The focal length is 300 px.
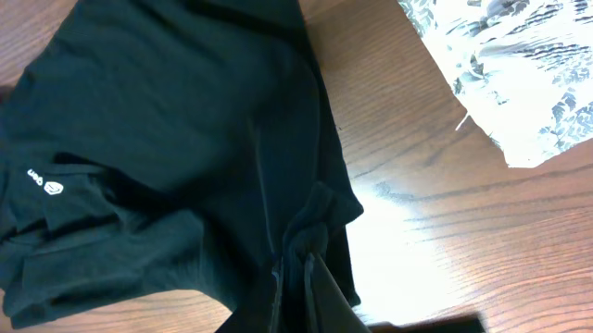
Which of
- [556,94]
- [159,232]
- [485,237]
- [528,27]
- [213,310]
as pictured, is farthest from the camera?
[213,310]

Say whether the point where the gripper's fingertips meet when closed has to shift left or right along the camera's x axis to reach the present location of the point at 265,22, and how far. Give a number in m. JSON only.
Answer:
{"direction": "left", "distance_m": 0.027}

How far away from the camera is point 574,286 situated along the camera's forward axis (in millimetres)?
326

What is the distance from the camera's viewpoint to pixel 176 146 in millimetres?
337

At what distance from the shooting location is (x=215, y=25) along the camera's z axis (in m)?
0.291

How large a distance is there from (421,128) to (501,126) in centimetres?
6.7

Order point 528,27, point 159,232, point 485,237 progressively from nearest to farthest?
point 528,27
point 485,237
point 159,232

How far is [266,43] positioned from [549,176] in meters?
0.307

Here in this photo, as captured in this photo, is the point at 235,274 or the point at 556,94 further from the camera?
the point at 235,274

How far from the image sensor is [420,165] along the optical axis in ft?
1.018

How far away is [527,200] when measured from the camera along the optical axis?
305 mm

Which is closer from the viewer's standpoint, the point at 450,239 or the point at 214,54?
the point at 214,54

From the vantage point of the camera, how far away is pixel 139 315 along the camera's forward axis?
450 millimetres

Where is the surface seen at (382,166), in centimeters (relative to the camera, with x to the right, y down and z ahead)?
(9.3, 0.1, 31.7)

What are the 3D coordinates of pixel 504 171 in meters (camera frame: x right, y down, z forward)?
(0.212, 0.007, 0.299)

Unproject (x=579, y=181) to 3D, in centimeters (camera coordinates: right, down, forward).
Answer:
(27.9, 1.6, 29.1)

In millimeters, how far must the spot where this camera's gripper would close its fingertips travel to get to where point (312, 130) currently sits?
207

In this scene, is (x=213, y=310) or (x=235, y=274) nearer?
(x=235, y=274)

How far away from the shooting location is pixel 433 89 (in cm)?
28.5

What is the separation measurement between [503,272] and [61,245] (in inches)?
21.18

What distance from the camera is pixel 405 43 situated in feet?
0.905

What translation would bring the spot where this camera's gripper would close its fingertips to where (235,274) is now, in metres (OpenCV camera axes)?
(-0.066, 0.091, 0.249)

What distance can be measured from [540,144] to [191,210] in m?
0.353

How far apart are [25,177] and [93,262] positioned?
0.140 metres

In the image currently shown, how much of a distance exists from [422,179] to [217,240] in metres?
0.237

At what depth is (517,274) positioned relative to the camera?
0.332 meters

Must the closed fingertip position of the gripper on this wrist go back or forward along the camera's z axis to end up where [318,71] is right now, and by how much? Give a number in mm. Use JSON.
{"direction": "forward", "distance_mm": 197}
